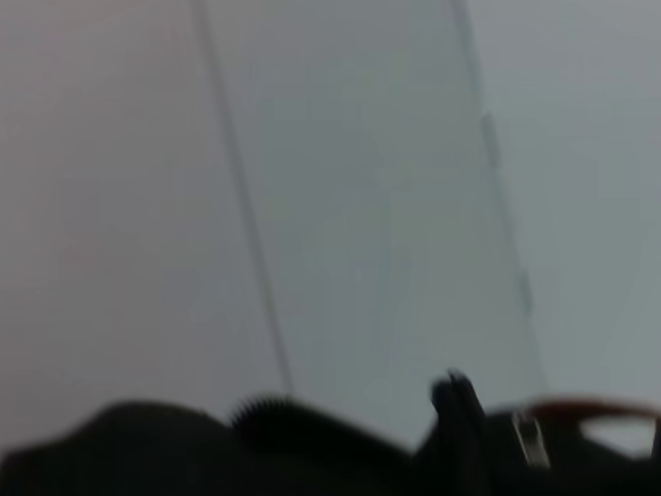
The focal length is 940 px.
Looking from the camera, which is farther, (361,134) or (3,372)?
(361,134)

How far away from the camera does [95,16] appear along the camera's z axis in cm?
63.1

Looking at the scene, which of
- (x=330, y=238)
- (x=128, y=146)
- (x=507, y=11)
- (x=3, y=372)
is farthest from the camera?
(x=507, y=11)

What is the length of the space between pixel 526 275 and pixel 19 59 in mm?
592

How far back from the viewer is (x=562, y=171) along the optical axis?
967 mm

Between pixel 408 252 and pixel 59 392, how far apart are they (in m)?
0.377

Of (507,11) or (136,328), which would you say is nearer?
(136,328)

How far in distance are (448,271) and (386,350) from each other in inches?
5.02

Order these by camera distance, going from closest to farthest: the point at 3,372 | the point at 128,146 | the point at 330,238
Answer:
1. the point at 3,372
2. the point at 128,146
3. the point at 330,238

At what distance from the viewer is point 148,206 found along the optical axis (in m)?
0.644

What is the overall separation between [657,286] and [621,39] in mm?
246

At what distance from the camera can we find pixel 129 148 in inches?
25.13

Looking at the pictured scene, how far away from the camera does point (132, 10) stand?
65.6cm

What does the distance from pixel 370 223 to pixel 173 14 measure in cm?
25.1

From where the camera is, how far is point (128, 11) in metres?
0.652

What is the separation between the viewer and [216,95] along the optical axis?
705 mm

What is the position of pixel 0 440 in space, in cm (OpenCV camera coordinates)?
(-18.6, 10.9, 54.5)

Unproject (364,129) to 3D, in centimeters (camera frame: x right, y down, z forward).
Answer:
(3.0, -10.5, 83.5)

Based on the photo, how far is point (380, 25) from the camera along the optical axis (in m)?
0.875

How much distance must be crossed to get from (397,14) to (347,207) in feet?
0.709

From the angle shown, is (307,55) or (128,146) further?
(307,55)

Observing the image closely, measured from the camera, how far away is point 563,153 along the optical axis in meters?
0.963

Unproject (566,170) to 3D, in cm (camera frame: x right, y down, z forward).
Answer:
(24.1, -8.0, 96.4)
